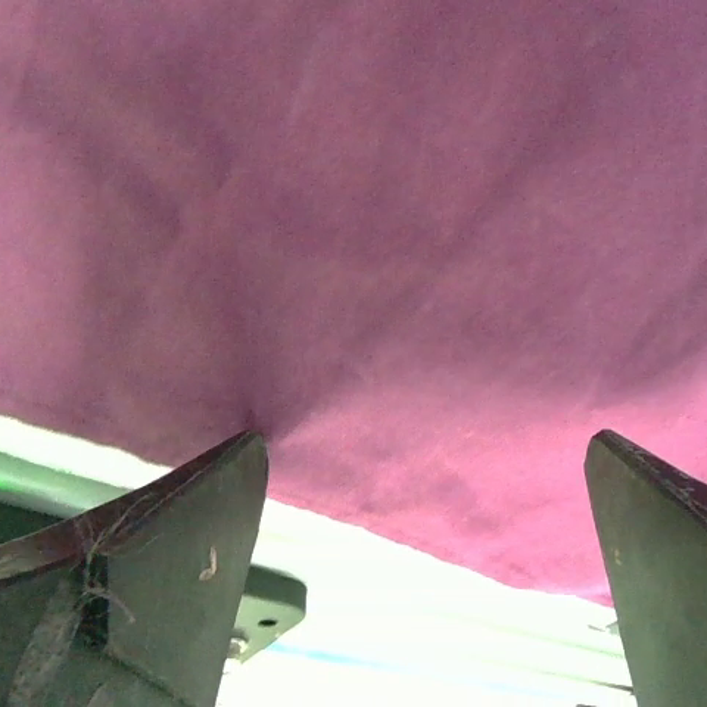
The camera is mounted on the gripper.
Input: Is the pointing axis of your fingers within 0.86 inches of the cloth at (424, 236)?
Output: Nope.
